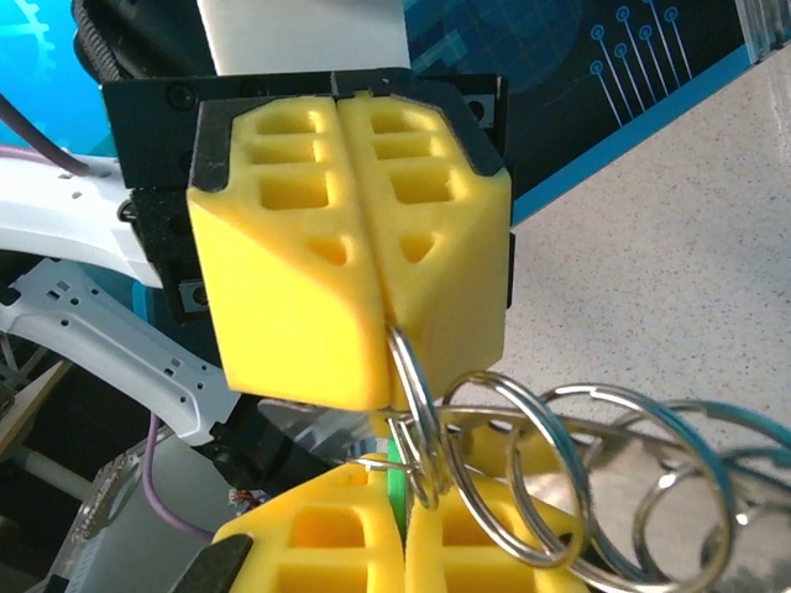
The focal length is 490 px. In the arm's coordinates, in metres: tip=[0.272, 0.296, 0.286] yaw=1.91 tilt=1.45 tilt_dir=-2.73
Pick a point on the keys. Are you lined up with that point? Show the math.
Keys: pixel (396, 476)
Going straight down, the gripper lands at: (404, 481)
Offset right in the picture ≈ 0.006 m
Offset up in the picture ≈ -0.009 m
Picture right, in the arm's axes = (cos(yaw), sin(yaw)) = (cos(1.91), sin(1.91)) = (-0.333, 0.943)
Picture up, in the arm's axes = (-sin(yaw), cos(yaw)) = (-0.943, -0.333)
Move = offset right * picture right + offset up * picture up = 0.006 * (-0.333, 0.943) + (-0.009) * (-0.943, -0.333) = (0.006, 0.009) m
Target = tip + move = (0.272, 0.296) + (0.006, 0.009) = (0.278, 0.305) m
Distance to move = sqrt(0.006^2 + 0.009^2) = 0.011 m
Lined up (within 0.02 m)? 0.011 < 0.02, so yes
